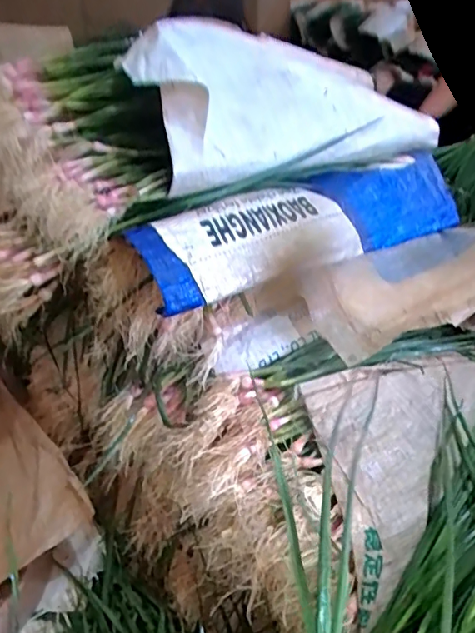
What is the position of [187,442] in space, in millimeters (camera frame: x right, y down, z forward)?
(-55, 141, 565)

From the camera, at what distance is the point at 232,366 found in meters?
0.630

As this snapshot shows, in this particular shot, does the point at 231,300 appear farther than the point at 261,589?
Yes

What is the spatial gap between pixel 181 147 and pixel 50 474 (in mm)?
458

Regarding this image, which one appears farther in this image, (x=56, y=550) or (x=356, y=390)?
(x=56, y=550)

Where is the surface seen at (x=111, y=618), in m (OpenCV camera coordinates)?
(-0.156, 0.372, 0.625)

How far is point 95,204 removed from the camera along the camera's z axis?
1.823 feet

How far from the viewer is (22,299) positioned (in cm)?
61.9

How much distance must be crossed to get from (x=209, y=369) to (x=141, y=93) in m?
0.341

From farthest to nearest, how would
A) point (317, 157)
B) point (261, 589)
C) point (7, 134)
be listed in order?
point (317, 157)
point (7, 134)
point (261, 589)

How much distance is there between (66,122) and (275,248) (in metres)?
0.300

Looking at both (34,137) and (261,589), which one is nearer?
(261,589)

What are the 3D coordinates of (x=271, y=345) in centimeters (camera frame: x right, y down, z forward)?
(4.3, 3.7, 64.8)

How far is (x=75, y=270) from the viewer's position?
2.074 feet

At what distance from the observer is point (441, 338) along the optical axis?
0.696 meters

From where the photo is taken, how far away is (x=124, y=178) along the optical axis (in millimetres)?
641

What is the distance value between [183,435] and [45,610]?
313mm

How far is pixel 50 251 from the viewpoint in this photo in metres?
0.604

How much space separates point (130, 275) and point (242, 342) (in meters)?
0.161

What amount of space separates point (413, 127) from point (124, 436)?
63.3cm

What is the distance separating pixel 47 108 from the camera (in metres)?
0.644

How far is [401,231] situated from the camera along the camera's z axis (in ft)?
2.399

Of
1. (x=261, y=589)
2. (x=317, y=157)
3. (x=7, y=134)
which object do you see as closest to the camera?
(x=261, y=589)
